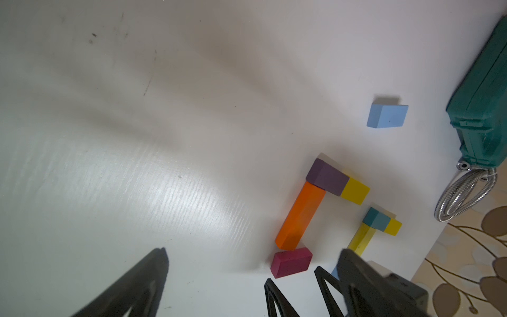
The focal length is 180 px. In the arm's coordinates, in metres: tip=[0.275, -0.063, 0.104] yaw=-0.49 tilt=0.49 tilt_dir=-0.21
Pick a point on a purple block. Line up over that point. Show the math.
Purple block: pixel (324, 176)
Going straight down, the gripper lands at: (209, 183)
Offset right in the image ≈ 0.138 m
Offset up in the image ≈ -0.014 m (measured parallel to the ground, though from here the point appears above the landing spot)
Image right, in the arm's axes = (cos(yaw), sin(yaw)) = (cos(-0.49), sin(-0.49)) = (0.882, -0.471)
Image up, in the arm's axes = (-sin(yaw), cos(yaw)) = (0.471, 0.882)
Move = offset right × image right + offset up × image up = 0.138 × (0.882, -0.471) + (-0.014) × (0.471, 0.882) = (0.115, -0.077) m
New position = tip + move = (0.275, -0.063) + (0.115, -0.077) = (0.390, -0.140) m
Distance to move = √(0.115² + (-0.077)²) = 0.138 m
Lined up before moving (within 0.02 m)? 0.138 ≥ 0.02, so no
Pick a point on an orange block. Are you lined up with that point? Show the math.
Orange block: pixel (307, 203)
Going straight down, the gripper lands at: (209, 183)
Offset right in the image ≈ 0.114 m
Offset up in the image ≈ -0.044 m
Image right, in the arm's axes = (cos(yaw), sin(yaw)) = (cos(-0.49), sin(-0.49)) = (0.882, -0.471)
Image up, in the arm's axes = (-sin(yaw), cos(yaw)) = (0.471, 0.882)
Move = offset right × image right + offset up × image up = 0.114 × (0.882, -0.471) + (-0.044) × (0.471, 0.882) = (0.080, -0.093) m
New position = tip + move = (0.275, -0.063) + (0.080, -0.093) = (0.355, -0.156) m
Distance to move = √(0.080² + (-0.093)²) = 0.123 m
Lined up (within 0.02 m)? 0.123 ≥ 0.02, so no
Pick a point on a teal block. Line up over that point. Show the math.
Teal block: pixel (375, 219)
Going straight down, the gripper lands at: (209, 183)
Offset right in the image ≈ 0.278 m
Offset up in the image ≈ -0.120 m
Image right, in the arm's axes = (cos(yaw), sin(yaw)) = (cos(-0.49), sin(-0.49)) = (0.882, -0.471)
Image up, in the arm's axes = (-sin(yaw), cos(yaw)) = (0.471, 0.882)
Move = offset right × image right + offset up × image up = 0.278 × (0.882, -0.471) + (-0.120) × (0.471, 0.882) = (0.189, -0.237) m
New position = tip + move = (0.275, -0.063) + (0.189, -0.237) = (0.464, -0.300) m
Distance to move = √(0.189² + (-0.237)²) = 0.303 m
Lined up before moving (within 0.02 m)? 0.303 ≥ 0.02, so no
